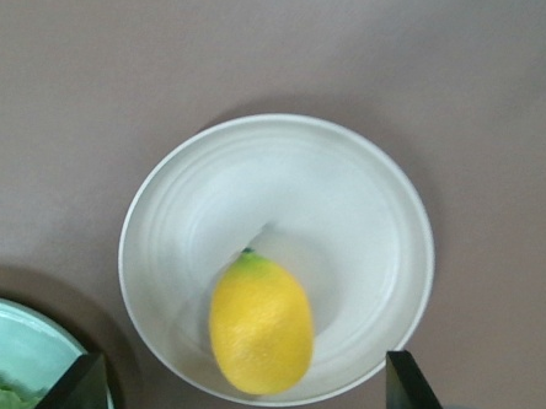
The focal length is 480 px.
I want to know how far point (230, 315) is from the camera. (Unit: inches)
11.1 inches.
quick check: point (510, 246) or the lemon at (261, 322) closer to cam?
The lemon at (261, 322).
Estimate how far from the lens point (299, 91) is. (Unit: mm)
300 millimeters.
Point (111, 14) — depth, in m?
0.288 meters.
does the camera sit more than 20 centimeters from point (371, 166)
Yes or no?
Yes.
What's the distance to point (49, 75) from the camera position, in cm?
29.9 centimeters.
